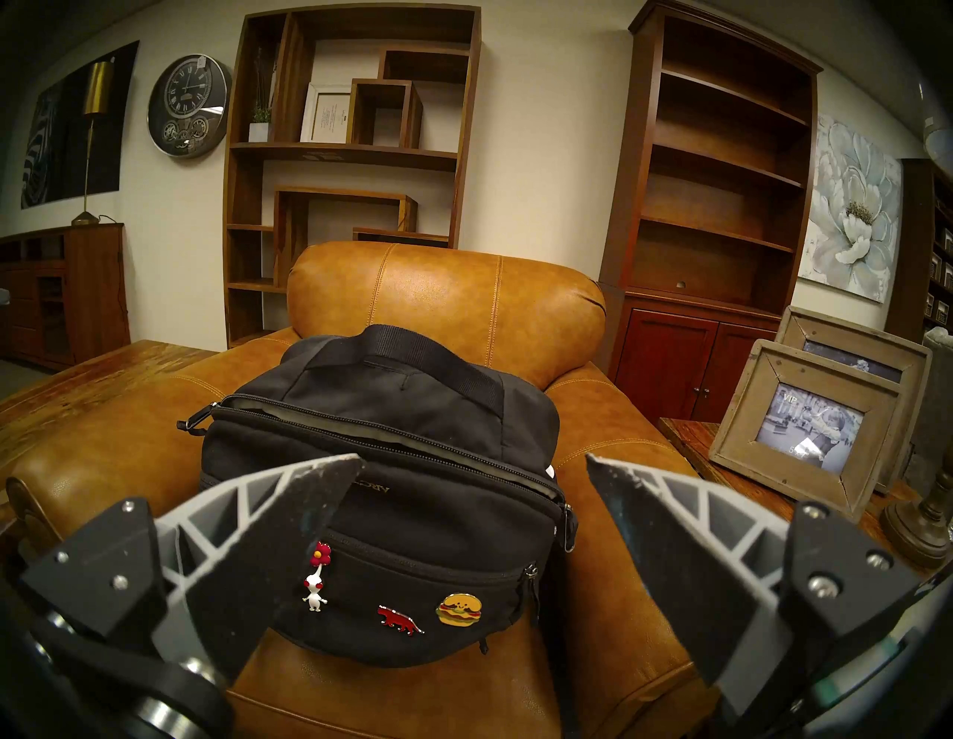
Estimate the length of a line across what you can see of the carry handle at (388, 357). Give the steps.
Physical size ≈ 12.7 cm
Endpoints: (327, 341), (502, 387)
Size in the image = √((502 − 327)² + (387 − 341)²) = 181 px
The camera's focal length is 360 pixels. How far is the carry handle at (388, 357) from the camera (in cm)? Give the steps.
Depth = focal length × physical size / size in the image = 360 × 12.7 / 181 = 25.3 cm
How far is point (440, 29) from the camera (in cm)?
142.3
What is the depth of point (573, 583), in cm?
40.3
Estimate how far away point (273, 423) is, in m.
0.225
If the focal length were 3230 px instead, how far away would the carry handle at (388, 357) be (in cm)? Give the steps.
Depth = focal length × physical size / size in the image = 3230 × 12.7 / 181 = 226.6 cm
